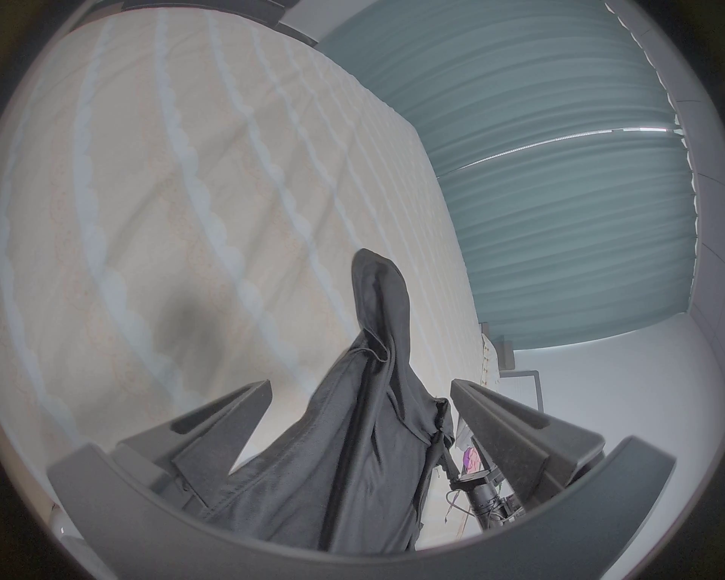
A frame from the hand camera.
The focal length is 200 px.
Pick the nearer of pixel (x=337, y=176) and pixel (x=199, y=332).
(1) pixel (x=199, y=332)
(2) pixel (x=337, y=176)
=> 1
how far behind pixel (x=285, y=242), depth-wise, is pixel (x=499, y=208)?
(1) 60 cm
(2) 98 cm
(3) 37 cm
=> 2
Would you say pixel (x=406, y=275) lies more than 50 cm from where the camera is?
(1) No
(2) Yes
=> 1
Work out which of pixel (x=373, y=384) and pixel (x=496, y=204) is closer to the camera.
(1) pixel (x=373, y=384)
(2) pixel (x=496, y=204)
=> 1
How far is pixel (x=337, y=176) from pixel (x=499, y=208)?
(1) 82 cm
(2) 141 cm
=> 2
